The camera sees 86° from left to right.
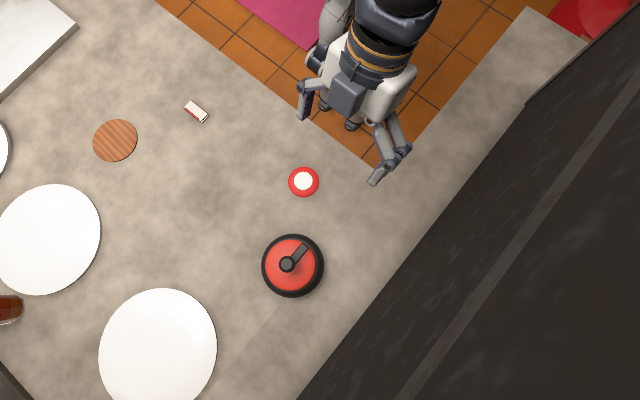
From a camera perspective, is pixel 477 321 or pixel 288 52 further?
pixel 288 52

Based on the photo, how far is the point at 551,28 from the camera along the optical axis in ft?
2.66

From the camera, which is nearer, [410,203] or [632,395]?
[632,395]

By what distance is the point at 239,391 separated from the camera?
676 millimetres

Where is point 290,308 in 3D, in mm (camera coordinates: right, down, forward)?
(-60, 221, 705)

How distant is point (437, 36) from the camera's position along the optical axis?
5.915ft

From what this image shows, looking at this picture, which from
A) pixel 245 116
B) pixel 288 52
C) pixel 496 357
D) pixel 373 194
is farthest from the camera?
pixel 288 52

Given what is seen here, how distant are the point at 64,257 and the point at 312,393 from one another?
1.912 ft

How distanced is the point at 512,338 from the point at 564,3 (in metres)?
1.37

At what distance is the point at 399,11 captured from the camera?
0.894 ft

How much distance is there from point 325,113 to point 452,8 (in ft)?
2.93

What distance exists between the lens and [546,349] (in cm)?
15.6

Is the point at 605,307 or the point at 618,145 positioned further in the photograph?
the point at 618,145

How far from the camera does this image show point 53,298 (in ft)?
2.39

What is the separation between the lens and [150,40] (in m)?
0.85

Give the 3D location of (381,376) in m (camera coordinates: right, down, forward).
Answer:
(0.058, 0.167, 0.327)

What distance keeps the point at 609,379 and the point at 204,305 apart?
2.298 feet

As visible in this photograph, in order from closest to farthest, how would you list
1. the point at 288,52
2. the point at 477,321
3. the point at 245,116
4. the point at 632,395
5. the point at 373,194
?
the point at 632,395, the point at 477,321, the point at 373,194, the point at 245,116, the point at 288,52

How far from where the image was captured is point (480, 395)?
0.573 ft

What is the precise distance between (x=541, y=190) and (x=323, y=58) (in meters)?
1.15

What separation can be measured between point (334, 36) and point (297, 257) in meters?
0.89

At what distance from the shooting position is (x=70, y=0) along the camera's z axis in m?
0.88

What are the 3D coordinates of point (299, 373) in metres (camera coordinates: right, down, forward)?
(-0.040, 0.340, 0.679)
